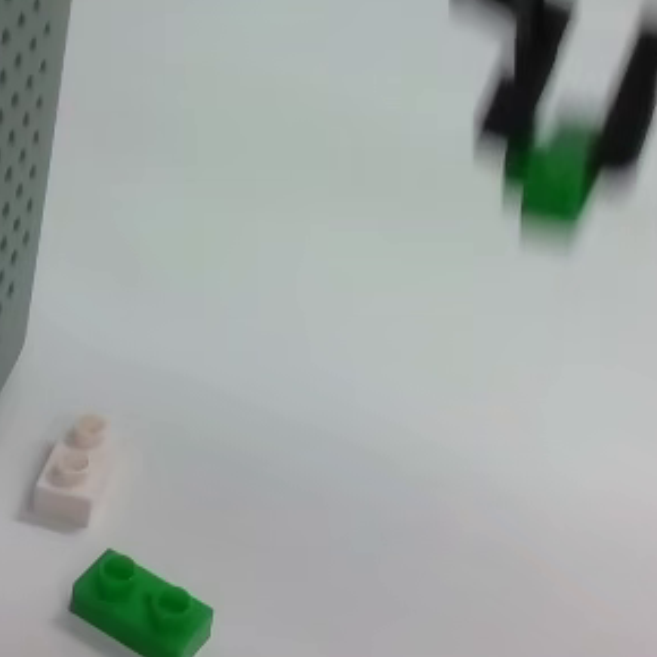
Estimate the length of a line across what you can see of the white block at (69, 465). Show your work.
True span ≈ 1.6 cm
Edge pixels: (49, 456), (104, 483)
Span in pixels = √((104 − 49)² + (483 − 456)²) = 61 px
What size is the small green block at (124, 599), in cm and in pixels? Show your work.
True span ≈ 3.3 cm
Edge pixels: (83, 574), (200, 646)
Span in pixels = √((200 − 83)² + (646 − 574)²) = 137 px
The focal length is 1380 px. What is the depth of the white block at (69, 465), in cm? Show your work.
Depth = focal length × true span / span in pixels = 1380 × 1.6 / 61 = 36.2 cm
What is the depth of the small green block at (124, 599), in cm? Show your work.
Depth = focal length × true span / span in pixels = 1380 × 3.3 / 137 = 33.2 cm
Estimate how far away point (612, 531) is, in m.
0.383
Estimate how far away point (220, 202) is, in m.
0.504
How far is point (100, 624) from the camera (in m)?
0.330
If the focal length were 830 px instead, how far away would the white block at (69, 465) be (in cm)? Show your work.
Depth = focal length × true span / span in pixels = 830 × 1.6 / 61 = 21.8 cm
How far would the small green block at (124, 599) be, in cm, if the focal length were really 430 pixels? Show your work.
Depth = focal length × true span / span in pixels = 430 × 3.3 / 137 = 10.4 cm
